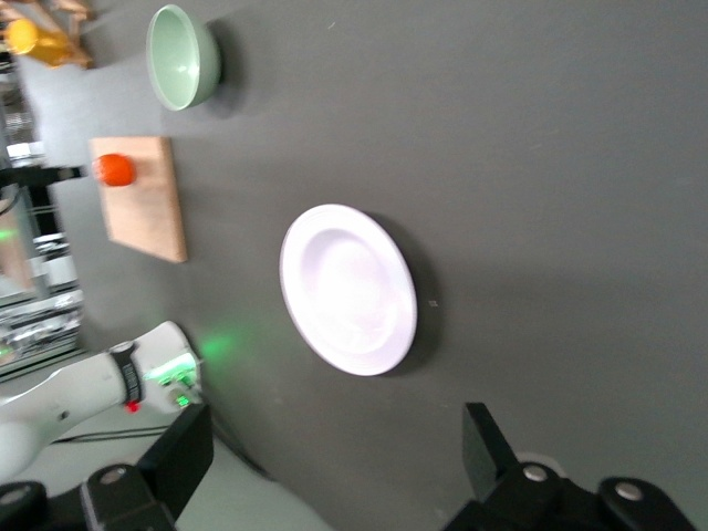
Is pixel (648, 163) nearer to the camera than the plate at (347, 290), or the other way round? pixel (648, 163)
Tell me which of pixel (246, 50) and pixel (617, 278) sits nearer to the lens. pixel (617, 278)
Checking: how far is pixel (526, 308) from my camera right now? ~0.414 metres
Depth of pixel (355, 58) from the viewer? ~0.467 metres
